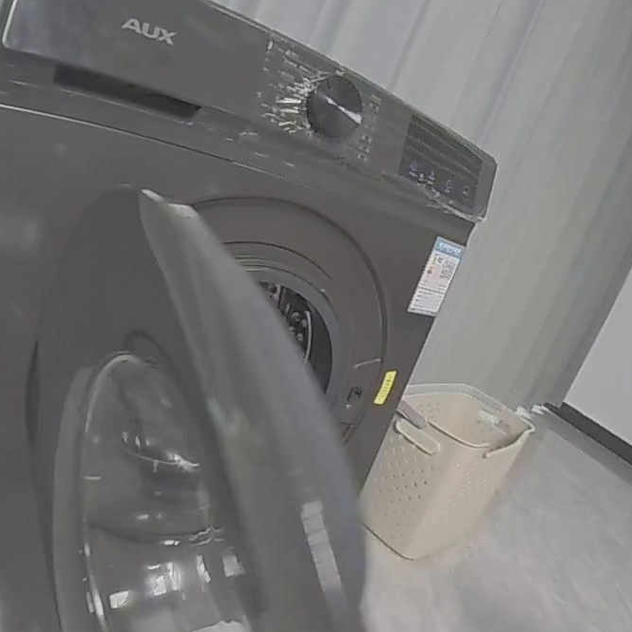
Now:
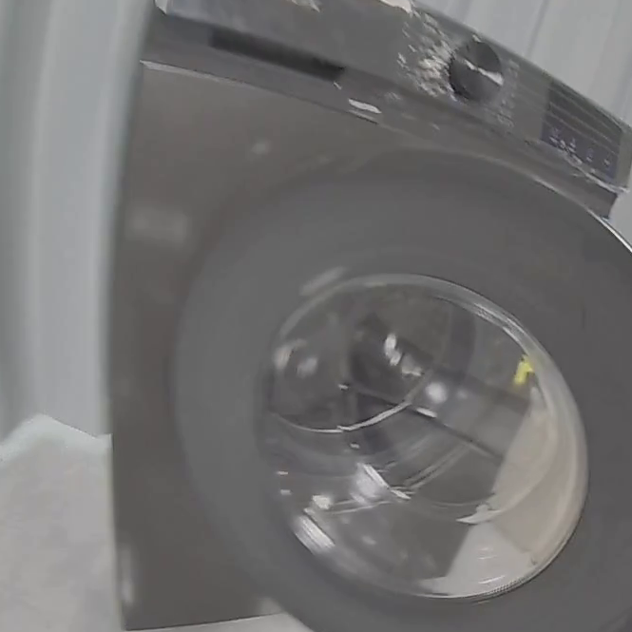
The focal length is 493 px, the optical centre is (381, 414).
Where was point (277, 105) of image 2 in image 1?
[125, 145]
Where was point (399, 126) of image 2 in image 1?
[252, 164]
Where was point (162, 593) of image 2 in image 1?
out of view
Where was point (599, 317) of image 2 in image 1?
moved
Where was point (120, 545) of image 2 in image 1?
out of view
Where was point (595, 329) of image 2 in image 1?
moved
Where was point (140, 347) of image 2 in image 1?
out of view
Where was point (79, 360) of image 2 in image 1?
out of view
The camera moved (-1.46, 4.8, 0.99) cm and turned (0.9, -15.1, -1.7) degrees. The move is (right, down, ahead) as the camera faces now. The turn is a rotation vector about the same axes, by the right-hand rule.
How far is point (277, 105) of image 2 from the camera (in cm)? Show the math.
Same point in image 1: (125, 145)
Lens distortion: too large to triangulate
Estimated depth: about 37.6 cm
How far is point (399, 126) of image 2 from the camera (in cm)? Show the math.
Same point in image 1: (252, 164)
Lens distortion: too large to triangulate
Estimated depth: about 43.1 cm
